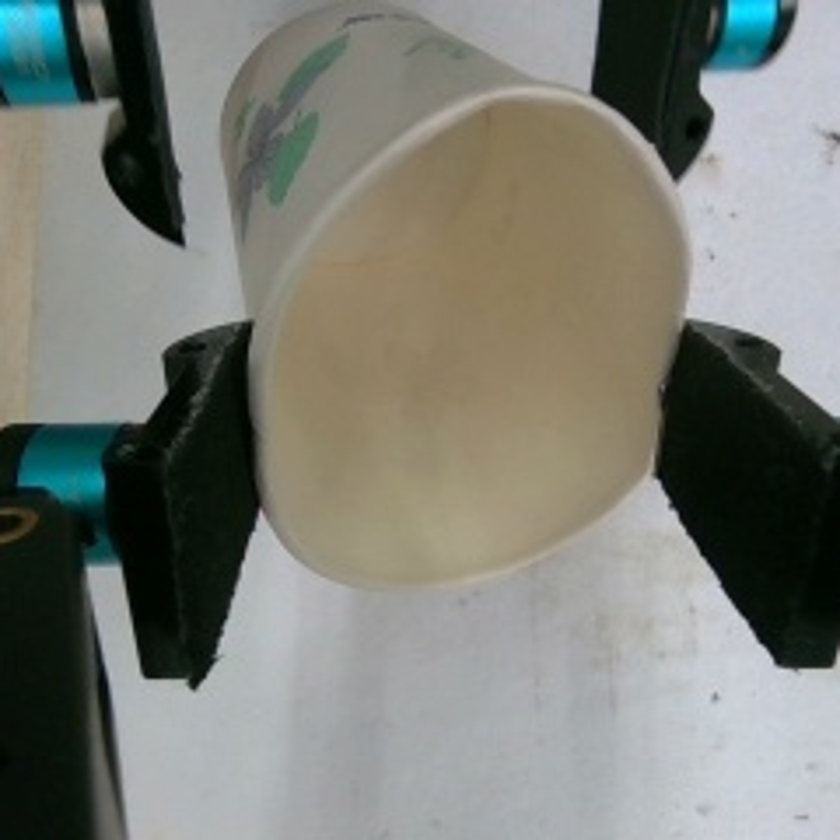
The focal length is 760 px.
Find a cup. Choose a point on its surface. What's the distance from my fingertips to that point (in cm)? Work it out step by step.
Where the fingertips would meet: at (461, 463), depth ≈ 11.2 cm
Cup: at (460, 225), depth ≈ 14.5 cm
Ahead = object depth − fingertip depth = 14.5 − 11.2 = 3.3 cm
Right of the fingertips ≈ 0.2 cm
Down from the fingertips ≈ -4.3 cm
Total distance = √(ahead² + right² + down²) = √(3.3² + 0.2² + (-4.3)²) = 5.4 cm
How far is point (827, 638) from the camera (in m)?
0.080
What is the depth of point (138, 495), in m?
0.071
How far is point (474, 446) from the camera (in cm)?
12.6
